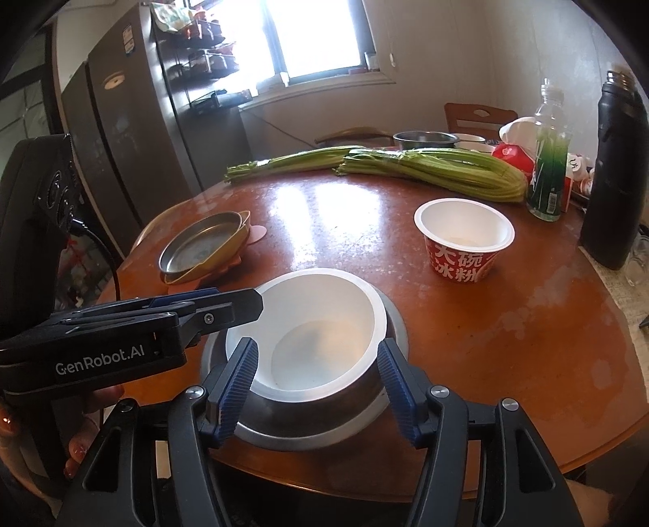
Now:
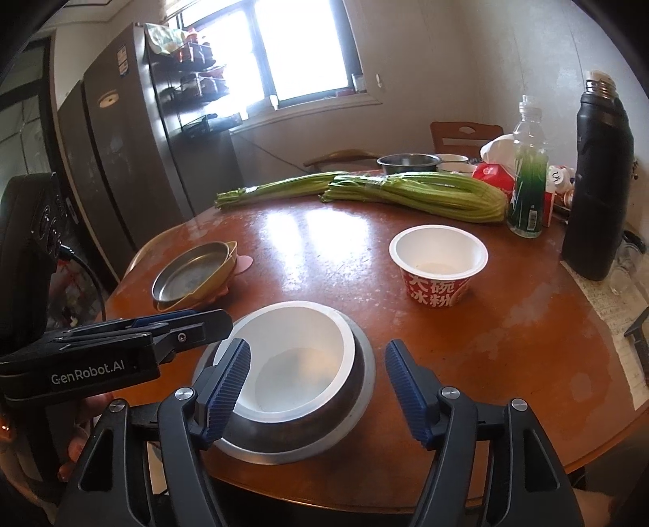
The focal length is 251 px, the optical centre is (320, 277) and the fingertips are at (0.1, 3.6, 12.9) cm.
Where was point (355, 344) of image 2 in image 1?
[386, 314]
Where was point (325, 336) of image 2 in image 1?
[351, 307]
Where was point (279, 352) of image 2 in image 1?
[298, 324]
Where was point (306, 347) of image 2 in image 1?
[329, 319]
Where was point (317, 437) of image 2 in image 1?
[342, 421]
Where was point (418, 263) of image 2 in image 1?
[444, 235]
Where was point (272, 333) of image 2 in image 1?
[291, 303]
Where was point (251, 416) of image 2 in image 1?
[267, 394]
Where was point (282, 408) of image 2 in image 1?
[301, 386]
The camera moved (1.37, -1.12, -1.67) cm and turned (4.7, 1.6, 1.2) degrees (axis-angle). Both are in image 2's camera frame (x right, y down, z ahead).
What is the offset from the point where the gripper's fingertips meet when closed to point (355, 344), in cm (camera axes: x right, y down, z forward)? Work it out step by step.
Same point in image 1: (386, 314)
Lens distortion: small
With the camera's turn undone = (386, 314) rotated by (-4.7, -1.6, -1.2) degrees = (380, 334)
Shift in x = 380 - 355 = 25 px
Pixels from centre = 380 - 320 = 60 px
Depth = (focal length * move right - pixels from centre * move ahead) / shift = (251 * 1.37 - 60 * (-1.67)) / 25 = (343.87 - (-100.2)) / 25 = 444.07 / 25 = 17.8 cm
Right of the camera ~ 2.6 cm
Down from the camera ~ 4.9 cm
Offset = (right, down, depth) - fingertips = (2.6, 4.9, 17.8) - (0.1, 3.6, 12.9) = (2.5, 1.3, 4.9) cm
Between the fingers? no
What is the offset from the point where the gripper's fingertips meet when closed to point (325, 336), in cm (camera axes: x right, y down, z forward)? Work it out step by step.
Same point in image 1: (351, 307)
Lens distortion: small
With the camera's turn undone = (351, 307) rotated by (-4.7, -1.6, -1.2) degrees = (345, 327)
Shift in x = 345 - 325 = 20 px
Pixels from centre = 345 - 320 = 25 px
Depth = (focal length * move right - pixels from centre * move ahead) / shift = (251 * 1.37 - 25 * (-1.67)) / 20 = (343.87 - (-41.75)) / 20 = 385.62 / 20 = 19.3 cm
Right of the camera ~ 0.4 cm
Down from the camera ~ 4.7 cm
Offset = (right, down, depth) - fingertips = (0.4, 4.7, 19.3) - (0.1, 3.6, 12.9) = (0.3, 1.1, 6.4) cm
Between the fingers? no
